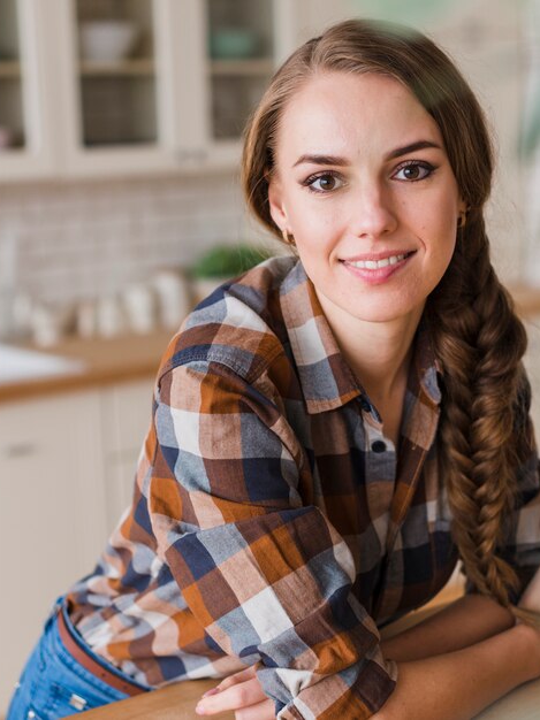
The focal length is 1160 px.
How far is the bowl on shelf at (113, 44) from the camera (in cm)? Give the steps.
Opposite edges: (79, 36), (138, 36)
Physical span ≈ 18.0 cm
Span in the image = 138 − 79 = 59 px
Depth = focal length × physical span ÷ span in the image = 1160 × 18.0 ÷ 59 = 353.9 cm
